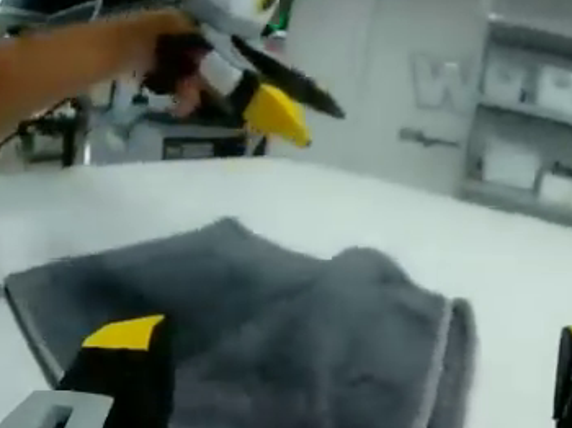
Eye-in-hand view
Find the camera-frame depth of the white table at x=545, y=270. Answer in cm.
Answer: About 48.2 cm
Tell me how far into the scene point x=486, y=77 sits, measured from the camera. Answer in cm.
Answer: About 186.1 cm
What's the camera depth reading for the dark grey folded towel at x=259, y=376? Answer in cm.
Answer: About 22.8 cm
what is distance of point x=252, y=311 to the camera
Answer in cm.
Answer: About 31.2 cm
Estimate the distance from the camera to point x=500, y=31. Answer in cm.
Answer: About 182.0 cm
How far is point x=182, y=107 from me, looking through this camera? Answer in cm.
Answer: About 30.3 cm
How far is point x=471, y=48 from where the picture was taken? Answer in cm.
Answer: About 224.4 cm
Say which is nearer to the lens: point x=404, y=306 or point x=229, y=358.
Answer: Point x=229, y=358
